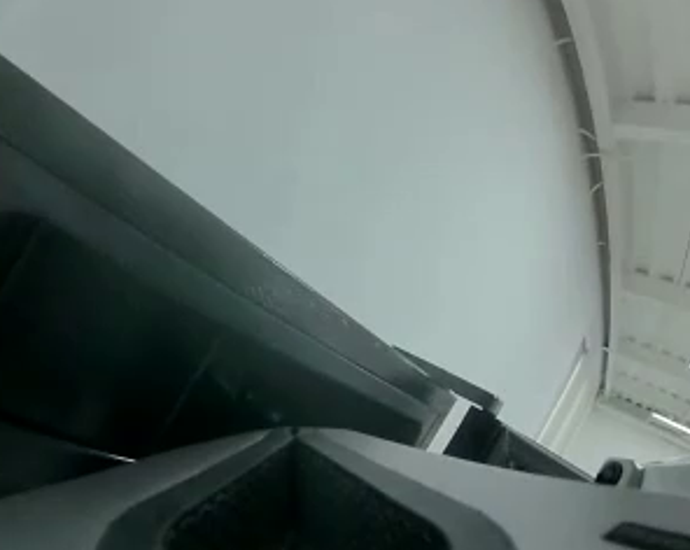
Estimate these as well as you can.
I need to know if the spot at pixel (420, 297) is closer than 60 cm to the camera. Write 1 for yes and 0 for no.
0
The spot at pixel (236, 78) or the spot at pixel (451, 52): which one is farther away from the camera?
spot at pixel (451, 52)
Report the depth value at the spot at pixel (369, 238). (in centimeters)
81.5
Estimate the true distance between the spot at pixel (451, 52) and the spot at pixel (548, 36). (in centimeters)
84.0
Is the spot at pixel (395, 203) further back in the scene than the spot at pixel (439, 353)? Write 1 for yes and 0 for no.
0
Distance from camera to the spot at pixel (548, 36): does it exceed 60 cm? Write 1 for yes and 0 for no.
1
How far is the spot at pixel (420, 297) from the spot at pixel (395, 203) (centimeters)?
29.4
